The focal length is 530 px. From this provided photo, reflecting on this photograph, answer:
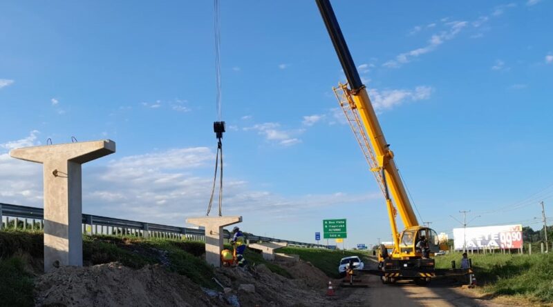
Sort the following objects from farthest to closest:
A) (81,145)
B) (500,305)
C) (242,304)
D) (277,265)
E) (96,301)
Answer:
(277,265), (500,305), (242,304), (81,145), (96,301)

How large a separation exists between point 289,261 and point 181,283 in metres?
23.2

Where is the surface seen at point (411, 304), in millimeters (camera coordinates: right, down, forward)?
(4973, 5571, 19391)

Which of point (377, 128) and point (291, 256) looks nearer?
point (377, 128)

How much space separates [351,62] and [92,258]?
16301 mm

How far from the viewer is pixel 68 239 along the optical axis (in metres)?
11.1

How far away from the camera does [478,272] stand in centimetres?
2964

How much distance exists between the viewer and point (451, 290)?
1007 inches

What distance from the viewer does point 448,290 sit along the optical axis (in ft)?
82.6

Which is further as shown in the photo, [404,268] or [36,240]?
[404,268]

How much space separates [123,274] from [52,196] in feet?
7.70

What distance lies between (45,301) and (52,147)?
390 cm

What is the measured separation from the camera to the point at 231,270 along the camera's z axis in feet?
65.5

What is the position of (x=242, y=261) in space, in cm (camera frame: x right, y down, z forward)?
(-142, 449, 2181)

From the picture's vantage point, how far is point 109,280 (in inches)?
407

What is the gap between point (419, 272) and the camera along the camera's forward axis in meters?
26.1

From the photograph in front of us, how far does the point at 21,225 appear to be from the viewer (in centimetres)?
1462

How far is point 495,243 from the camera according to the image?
239 ft

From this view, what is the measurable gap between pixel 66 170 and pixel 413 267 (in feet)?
64.3

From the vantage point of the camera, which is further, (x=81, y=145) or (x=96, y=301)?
(x=81, y=145)

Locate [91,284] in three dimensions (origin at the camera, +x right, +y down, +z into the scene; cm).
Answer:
(-344, 244, 979)

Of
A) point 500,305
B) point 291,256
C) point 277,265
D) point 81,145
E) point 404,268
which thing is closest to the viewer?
point 81,145

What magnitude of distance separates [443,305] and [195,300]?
34.2 ft
